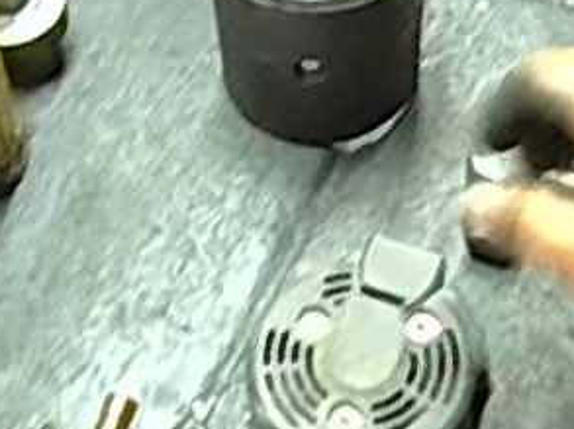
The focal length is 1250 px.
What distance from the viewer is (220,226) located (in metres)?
0.66

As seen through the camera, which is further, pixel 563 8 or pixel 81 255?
pixel 563 8

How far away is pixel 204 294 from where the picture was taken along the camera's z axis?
2.106ft

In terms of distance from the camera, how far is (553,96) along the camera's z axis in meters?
0.43

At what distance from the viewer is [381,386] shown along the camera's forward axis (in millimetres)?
581

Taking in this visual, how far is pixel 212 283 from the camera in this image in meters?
0.65

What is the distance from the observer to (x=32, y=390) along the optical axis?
0.62 metres

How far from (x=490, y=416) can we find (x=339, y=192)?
148 millimetres

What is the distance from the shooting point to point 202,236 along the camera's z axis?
660 mm

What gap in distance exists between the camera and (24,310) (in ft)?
2.11

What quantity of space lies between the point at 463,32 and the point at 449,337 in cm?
21.5

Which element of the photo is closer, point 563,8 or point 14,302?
point 14,302

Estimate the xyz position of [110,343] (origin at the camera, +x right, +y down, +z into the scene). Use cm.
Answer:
(-8.6, 6.3, 62.9)

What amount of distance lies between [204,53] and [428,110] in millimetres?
131

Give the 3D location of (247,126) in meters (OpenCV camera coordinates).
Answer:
(-0.022, -0.049, 0.693)

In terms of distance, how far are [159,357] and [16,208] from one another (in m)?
0.12

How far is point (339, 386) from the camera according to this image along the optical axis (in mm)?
581

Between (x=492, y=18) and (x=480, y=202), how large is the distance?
0.31m

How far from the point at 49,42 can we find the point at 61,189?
0.09 m

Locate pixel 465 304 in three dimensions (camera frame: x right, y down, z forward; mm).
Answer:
(89, 45, 626)
